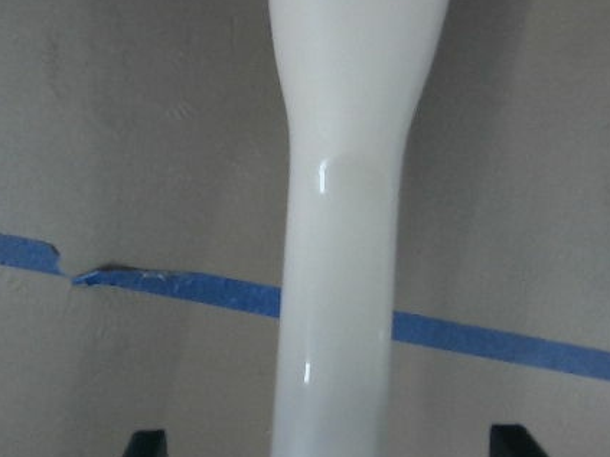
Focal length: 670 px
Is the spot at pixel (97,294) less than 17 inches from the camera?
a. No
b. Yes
b
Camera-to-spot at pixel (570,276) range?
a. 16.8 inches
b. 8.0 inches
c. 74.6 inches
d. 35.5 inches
b
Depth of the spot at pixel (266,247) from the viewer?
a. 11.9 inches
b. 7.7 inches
b
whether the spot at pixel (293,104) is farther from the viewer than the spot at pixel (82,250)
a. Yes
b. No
b
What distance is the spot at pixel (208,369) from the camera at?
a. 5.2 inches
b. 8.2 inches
b
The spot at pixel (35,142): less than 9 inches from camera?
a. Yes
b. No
a
